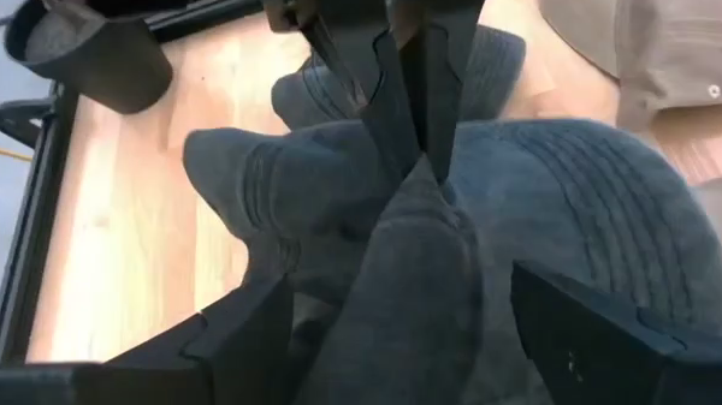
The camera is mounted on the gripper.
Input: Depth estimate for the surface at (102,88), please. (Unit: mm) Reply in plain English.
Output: Looking through the camera, the surface at (102,88) is about 373 mm away.
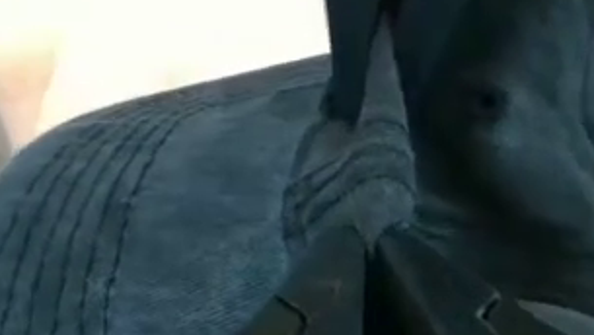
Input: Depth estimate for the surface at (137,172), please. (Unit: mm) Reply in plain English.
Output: Looking through the camera, the surface at (137,172) is about 155 mm away.
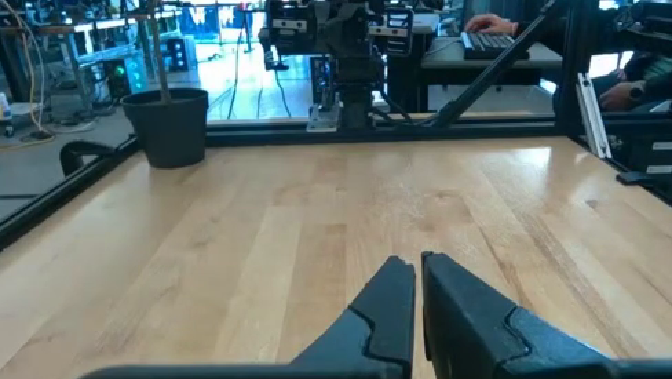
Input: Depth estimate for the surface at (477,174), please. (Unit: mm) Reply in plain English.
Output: Looking through the camera, the surface at (477,174) is about 588 mm away.
